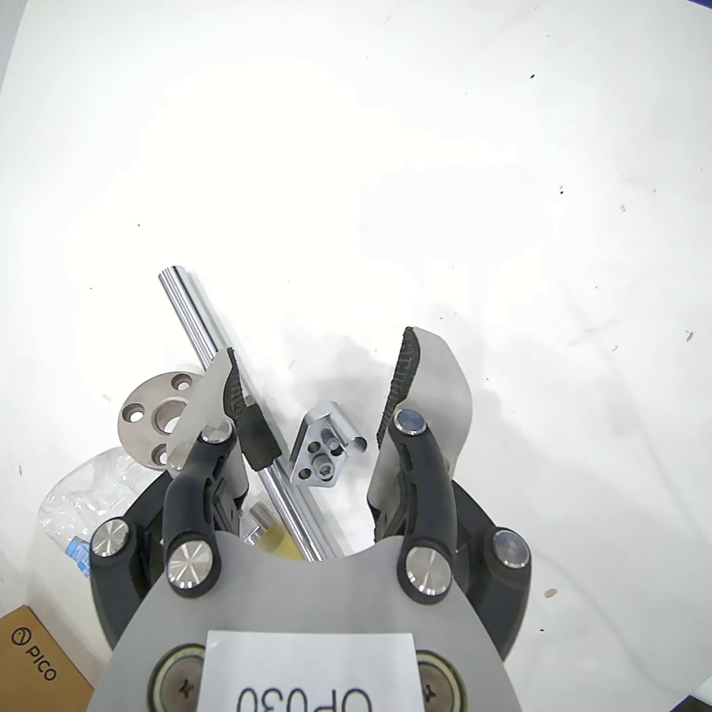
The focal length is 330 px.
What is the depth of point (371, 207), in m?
0.15
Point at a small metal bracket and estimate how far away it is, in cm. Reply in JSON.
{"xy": [316, 457], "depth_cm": 15.3}
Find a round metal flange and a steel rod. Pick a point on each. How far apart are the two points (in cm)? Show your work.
Round metal flange: at (150, 415), depth ~ 17.4 cm
Steel rod: at (197, 324), depth ~ 17.9 cm
Difference across the image ~ 5.3 cm
Depth difference = 17.9 - 17.4 = 0.5 cm
Distance = sqrt(difference across the image**2 + depth difference**2) = sqrt(5.3**2 + 0.5**2) = 5.3 cm
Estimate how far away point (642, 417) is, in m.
0.11
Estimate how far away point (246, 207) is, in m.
0.17
